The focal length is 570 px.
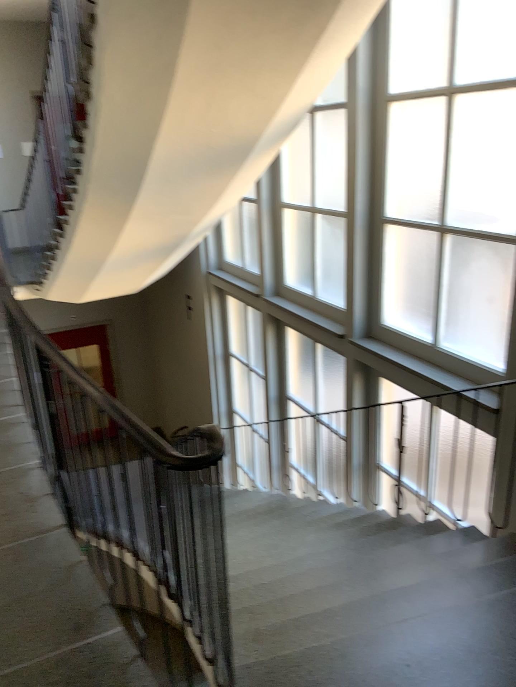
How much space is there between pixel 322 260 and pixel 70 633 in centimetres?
344

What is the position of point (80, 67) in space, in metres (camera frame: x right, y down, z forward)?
(-1.12, -1.71, 3.64)

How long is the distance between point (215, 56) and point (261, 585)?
279 cm

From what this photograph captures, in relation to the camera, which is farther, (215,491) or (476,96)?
(476,96)

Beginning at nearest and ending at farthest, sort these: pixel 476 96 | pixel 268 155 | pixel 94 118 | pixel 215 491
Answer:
1. pixel 215 491
2. pixel 476 96
3. pixel 94 118
4. pixel 268 155

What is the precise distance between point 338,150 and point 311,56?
3.42ft

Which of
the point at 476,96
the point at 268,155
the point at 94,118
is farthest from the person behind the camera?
the point at 268,155

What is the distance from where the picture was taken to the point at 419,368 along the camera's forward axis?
13.4 feet

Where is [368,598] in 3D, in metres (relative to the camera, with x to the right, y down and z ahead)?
(0.45, 1.06, 2.32)

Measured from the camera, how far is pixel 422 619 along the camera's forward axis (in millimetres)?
2020

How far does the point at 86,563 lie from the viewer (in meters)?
2.27

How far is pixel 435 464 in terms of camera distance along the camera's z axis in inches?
140

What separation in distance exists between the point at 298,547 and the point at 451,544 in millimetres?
962

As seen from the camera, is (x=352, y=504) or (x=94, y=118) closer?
(x=94, y=118)

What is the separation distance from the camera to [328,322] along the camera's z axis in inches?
193

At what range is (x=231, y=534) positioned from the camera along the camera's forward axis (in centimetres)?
409

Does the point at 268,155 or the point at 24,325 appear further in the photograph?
the point at 268,155

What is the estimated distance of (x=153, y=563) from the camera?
2012mm

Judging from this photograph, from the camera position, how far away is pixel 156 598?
5.02 ft

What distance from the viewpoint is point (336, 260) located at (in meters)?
4.61

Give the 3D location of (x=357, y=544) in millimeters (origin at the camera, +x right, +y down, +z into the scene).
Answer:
(578, 1201, 3291)

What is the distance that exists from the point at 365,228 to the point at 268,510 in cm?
240

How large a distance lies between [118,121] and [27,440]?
206 centimetres
